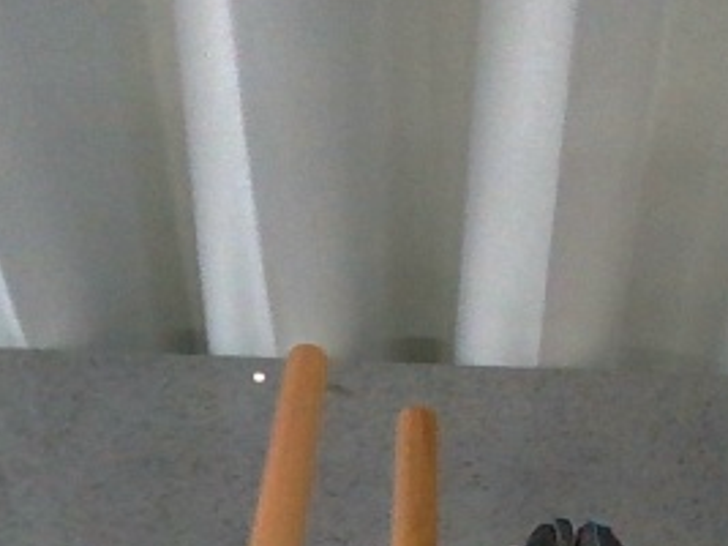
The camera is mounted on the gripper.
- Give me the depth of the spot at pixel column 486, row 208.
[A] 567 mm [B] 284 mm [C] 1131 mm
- [A]
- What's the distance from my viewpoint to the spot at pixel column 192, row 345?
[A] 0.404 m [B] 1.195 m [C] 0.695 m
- [C]
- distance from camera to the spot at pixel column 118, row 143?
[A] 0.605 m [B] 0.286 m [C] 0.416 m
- [A]
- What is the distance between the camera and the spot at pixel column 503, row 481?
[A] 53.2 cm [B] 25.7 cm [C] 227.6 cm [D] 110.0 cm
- [A]
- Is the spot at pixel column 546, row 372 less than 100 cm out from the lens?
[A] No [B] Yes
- [B]
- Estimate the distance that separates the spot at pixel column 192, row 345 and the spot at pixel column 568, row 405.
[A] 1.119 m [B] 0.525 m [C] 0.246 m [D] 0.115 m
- [C]
